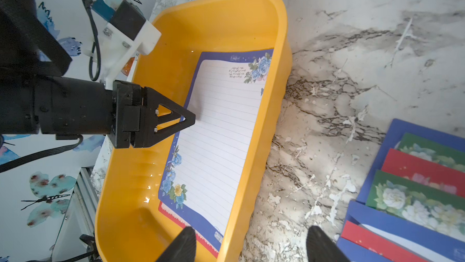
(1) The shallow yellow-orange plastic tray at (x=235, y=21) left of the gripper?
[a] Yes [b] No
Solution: a
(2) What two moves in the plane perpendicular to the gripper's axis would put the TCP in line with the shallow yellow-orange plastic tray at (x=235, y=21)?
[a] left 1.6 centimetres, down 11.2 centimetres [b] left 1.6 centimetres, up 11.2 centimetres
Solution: b
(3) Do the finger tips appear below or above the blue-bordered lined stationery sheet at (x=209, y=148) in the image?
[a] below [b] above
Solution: a
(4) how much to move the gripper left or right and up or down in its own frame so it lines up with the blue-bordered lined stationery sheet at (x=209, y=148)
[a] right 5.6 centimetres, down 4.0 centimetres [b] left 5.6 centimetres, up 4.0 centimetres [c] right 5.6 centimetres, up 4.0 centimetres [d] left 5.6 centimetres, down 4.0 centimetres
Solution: d
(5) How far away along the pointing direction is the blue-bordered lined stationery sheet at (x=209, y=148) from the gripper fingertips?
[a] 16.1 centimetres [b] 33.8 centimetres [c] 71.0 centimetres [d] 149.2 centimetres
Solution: a
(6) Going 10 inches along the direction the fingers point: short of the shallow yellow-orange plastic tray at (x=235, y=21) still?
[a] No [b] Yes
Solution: a
